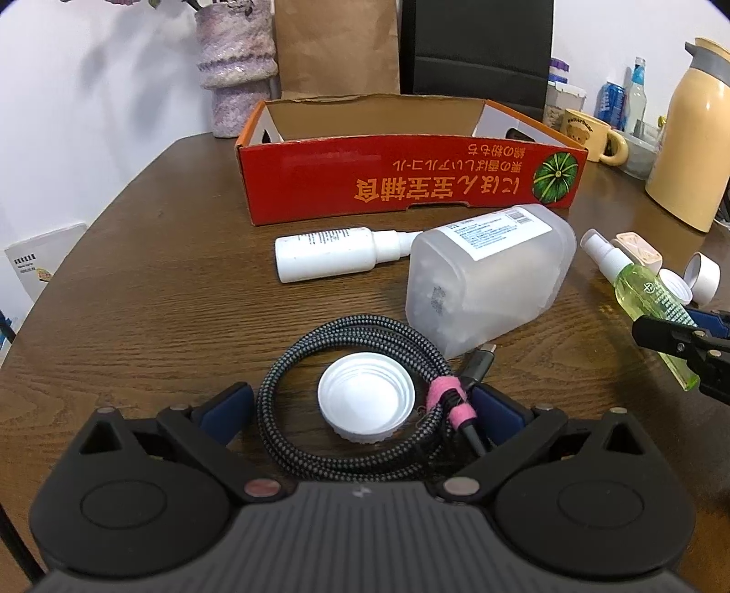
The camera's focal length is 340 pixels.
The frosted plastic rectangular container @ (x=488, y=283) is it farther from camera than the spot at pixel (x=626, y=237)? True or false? False
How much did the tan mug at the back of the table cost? Can't tell from the photo.
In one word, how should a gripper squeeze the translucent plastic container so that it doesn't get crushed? Gently
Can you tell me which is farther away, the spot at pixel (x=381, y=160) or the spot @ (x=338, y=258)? The spot at pixel (x=381, y=160)
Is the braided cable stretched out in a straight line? No, it's coiled.
